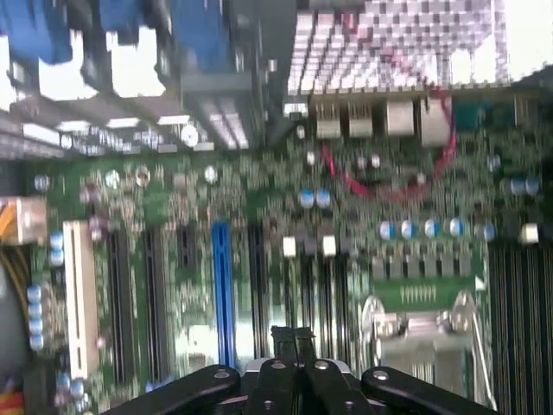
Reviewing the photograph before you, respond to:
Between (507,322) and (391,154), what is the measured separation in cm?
12.4

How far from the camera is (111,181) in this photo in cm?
20.1

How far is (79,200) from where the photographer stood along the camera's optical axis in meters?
0.200

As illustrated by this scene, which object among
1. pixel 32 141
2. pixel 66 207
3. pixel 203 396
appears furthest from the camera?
pixel 66 207

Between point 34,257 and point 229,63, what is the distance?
0.183m

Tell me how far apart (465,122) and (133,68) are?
185mm

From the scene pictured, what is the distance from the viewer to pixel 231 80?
0.095 metres

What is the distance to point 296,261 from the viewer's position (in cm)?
20.1

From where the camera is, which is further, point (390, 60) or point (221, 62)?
point (390, 60)

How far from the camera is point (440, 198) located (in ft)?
0.669

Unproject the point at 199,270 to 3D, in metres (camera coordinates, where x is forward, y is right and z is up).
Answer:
(0.202, -0.045, -0.035)

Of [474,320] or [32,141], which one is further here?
[474,320]

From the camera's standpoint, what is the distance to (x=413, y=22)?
0.092 m

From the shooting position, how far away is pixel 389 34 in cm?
10.1

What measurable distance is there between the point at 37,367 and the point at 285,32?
8.43 inches

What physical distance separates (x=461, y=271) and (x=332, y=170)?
96 mm

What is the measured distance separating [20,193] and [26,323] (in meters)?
0.077

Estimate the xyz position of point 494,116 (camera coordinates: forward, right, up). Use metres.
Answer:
(0.200, 0.130, 0.057)

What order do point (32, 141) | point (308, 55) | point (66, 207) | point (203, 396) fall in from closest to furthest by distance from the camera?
1. point (203, 396)
2. point (308, 55)
3. point (32, 141)
4. point (66, 207)

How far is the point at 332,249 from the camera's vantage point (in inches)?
7.25

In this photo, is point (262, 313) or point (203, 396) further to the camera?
point (262, 313)

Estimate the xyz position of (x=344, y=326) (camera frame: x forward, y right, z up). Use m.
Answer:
(0.202, 0.041, -0.068)

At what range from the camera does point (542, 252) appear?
202 millimetres
